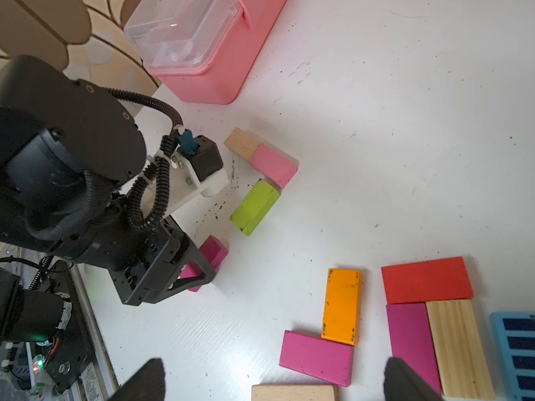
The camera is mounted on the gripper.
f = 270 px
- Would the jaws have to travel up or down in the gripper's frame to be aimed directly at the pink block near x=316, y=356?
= down
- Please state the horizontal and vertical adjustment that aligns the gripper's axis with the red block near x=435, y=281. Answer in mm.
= 129 right, 41 down
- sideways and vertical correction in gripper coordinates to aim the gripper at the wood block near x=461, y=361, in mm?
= 133 right, 75 down
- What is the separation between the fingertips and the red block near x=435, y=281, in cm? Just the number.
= 17.2
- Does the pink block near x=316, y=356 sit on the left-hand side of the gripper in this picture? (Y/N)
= N
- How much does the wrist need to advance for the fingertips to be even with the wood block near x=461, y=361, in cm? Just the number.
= 6.5
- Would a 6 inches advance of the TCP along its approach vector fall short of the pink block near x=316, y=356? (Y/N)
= N
